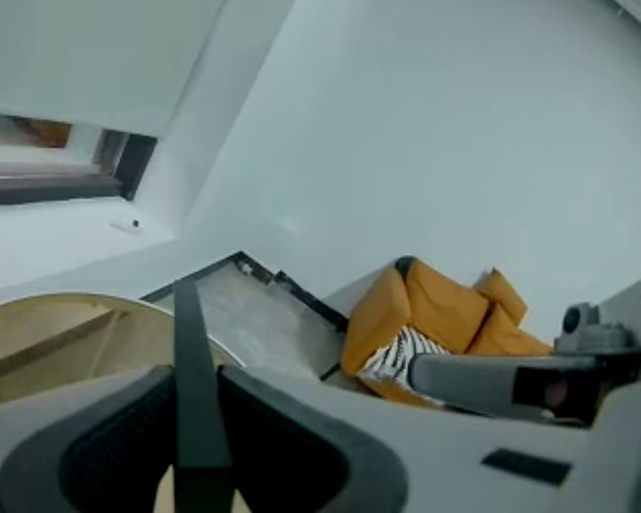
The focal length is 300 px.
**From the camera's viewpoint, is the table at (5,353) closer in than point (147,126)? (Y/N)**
Y

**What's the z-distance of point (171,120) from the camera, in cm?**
85.9 cm

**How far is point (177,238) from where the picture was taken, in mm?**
973 mm

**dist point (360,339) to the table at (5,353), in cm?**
131.9 cm

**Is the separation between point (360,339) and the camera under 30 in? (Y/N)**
N

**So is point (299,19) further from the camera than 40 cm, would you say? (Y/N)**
Y

